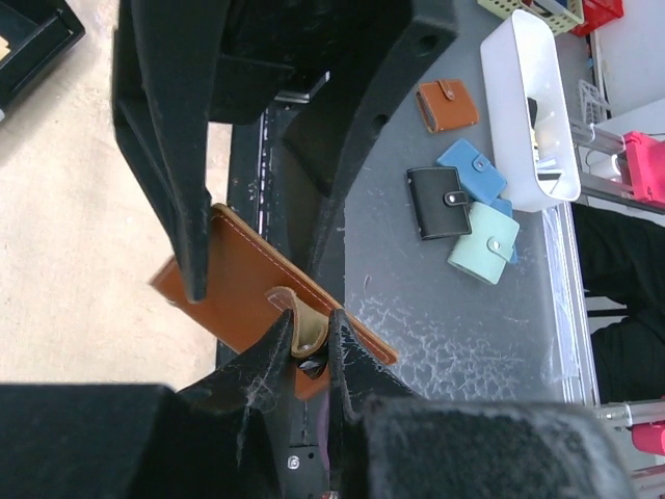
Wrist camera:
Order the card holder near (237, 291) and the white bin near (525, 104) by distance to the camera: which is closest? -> the card holder
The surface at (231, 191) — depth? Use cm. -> 47 cm
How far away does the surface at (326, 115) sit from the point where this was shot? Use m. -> 0.16 m
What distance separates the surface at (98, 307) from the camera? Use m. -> 0.38 m
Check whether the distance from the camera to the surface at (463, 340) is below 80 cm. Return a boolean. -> true
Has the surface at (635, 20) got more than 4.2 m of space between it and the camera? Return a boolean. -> false
